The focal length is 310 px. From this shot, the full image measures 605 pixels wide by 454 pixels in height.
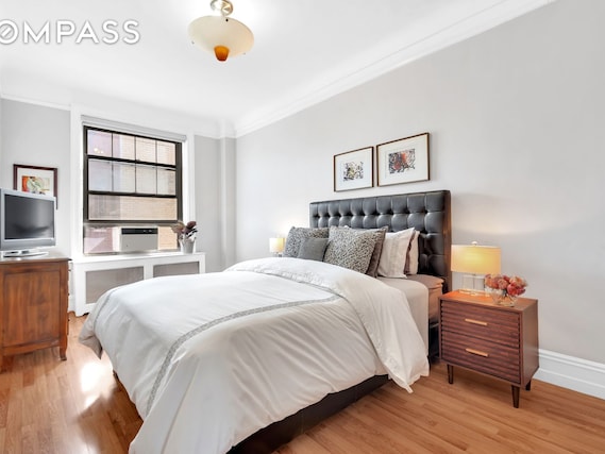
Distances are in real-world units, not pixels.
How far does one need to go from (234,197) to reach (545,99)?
409 cm

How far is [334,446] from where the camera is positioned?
5.00 ft

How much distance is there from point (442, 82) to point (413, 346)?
7.08 ft

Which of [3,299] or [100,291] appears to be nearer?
[3,299]

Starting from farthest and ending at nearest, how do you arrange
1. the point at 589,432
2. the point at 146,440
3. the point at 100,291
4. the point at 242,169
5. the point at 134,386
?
the point at 242,169, the point at 100,291, the point at 589,432, the point at 134,386, the point at 146,440

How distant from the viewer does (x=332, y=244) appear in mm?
2687

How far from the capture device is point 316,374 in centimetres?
151

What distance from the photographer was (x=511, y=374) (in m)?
1.90

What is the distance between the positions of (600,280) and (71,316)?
4977mm

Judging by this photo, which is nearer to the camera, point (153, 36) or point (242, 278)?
point (242, 278)

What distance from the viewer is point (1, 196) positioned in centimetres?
233

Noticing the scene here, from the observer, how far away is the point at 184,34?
2.79 metres

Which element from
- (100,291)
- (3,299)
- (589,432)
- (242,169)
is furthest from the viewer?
(242,169)

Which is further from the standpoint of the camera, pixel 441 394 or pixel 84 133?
pixel 84 133

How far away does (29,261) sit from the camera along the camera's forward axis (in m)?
2.30

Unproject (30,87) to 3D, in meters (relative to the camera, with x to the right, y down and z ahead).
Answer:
(-3.16, -1.62, 3.51)

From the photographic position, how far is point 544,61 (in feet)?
7.33

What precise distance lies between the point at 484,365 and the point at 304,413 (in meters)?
1.20

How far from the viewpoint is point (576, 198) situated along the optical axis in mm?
2111

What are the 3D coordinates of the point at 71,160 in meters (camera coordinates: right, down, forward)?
(-2.88, -0.83, 3.79)

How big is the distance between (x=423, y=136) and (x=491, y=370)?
1877mm

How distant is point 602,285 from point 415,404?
54.1 inches

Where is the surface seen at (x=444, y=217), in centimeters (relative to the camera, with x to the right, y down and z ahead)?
(114, -8, 258)
